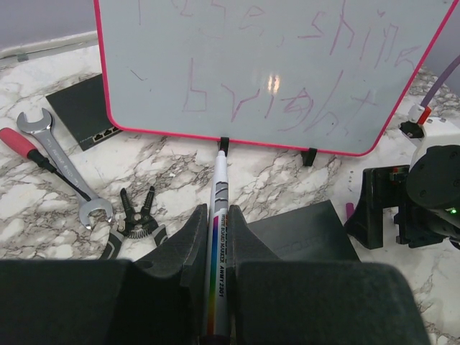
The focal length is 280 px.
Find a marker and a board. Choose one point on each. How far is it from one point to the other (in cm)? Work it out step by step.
Marker: pixel (214, 332), depth ≈ 9.3 cm
Board: pixel (299, 75), depth ≈ 37.8 cm
Offset across the image ≈ 21.1 cm
Depth offset = 37.8 - 9.3 = 28.5 cm
Total distance = √(offset across the image² + depth offset²) = √(21.1² + 28.5²) = 35.5 cm
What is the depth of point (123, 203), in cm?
38.0
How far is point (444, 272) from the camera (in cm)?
42.0
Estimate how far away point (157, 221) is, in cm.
38.5
